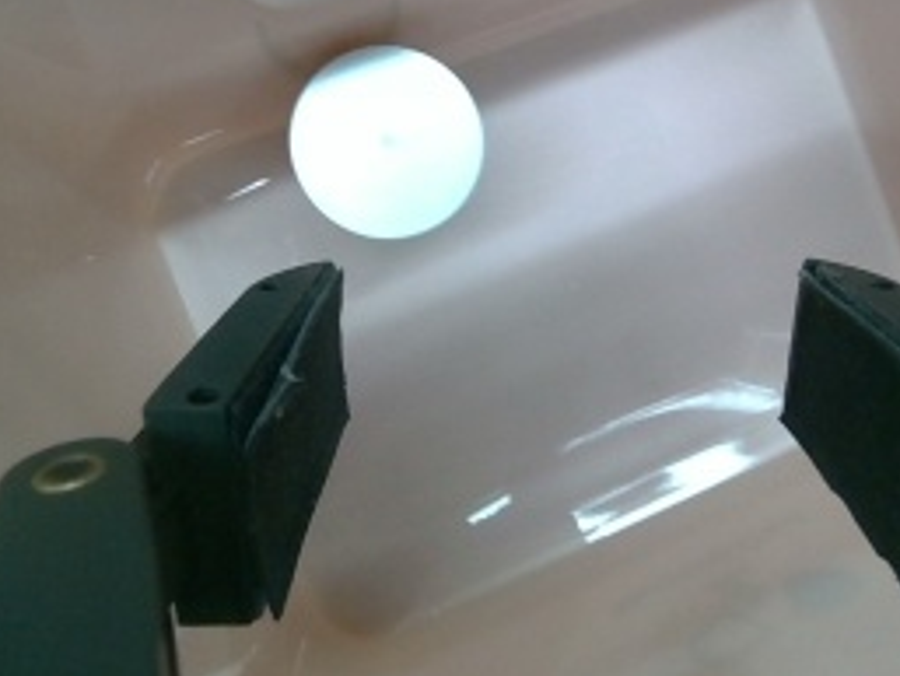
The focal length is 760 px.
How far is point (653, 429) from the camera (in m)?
0.23
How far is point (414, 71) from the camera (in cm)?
16.0
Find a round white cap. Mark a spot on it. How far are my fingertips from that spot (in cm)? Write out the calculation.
Where the fingertips would meet: at (558, 317), depth ≈ 11.4 cm
Round white cap: at (386, 141), depth ≈ 15.9 cm
Forward = object depth - fingertip depth = 15.9 - 11.4 = 4.5 cm
Right of the fingertips ≈ -3.2 cm
Down from the fingertips ≈ -3.4 cm
Total distance = √(forward² + right² + down²) = √(4.5² + (-3.2)² + (-3.4)²) = 6.5 cm
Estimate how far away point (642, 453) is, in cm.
22.7
